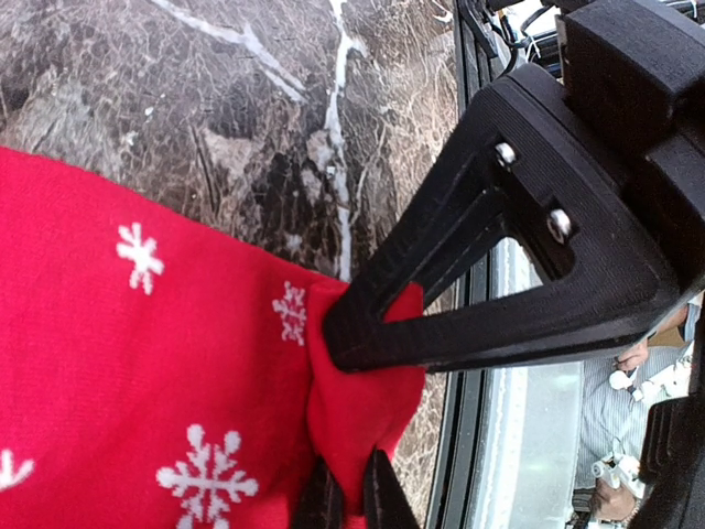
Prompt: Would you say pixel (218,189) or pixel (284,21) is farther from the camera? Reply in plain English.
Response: Pixel (284,21) is farther.

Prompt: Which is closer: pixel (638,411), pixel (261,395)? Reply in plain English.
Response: Pixel (261,395) is in front.

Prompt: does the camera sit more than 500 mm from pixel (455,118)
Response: no

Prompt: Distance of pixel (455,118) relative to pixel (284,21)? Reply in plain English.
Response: Somewhere around 137 mm.

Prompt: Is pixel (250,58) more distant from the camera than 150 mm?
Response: no

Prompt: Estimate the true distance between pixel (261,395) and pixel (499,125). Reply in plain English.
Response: 84 mm or so.

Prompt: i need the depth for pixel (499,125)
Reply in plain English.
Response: The depth is 78 mm.

